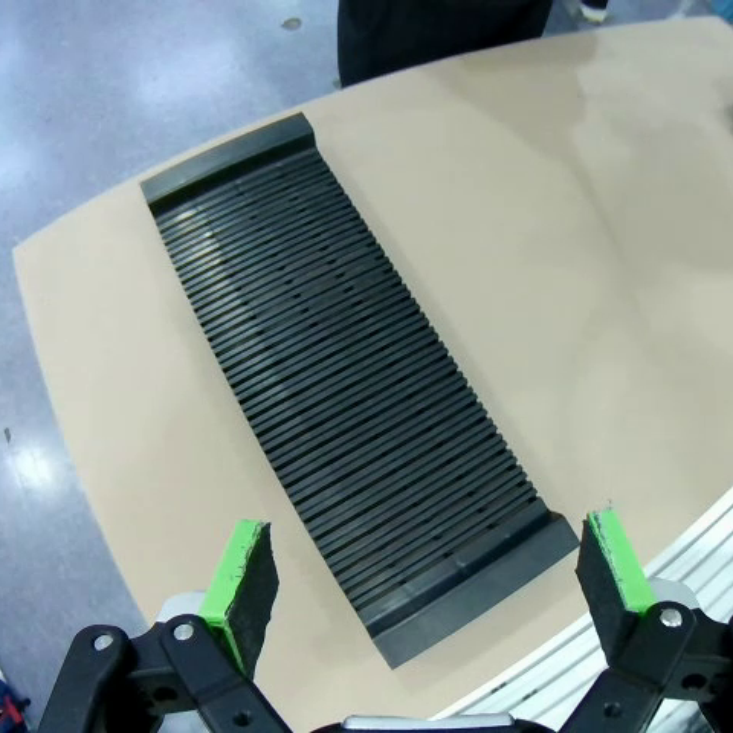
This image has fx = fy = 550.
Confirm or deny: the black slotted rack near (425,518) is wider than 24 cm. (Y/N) N
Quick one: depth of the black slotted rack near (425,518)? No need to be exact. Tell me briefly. Its depth is about 43 cm.
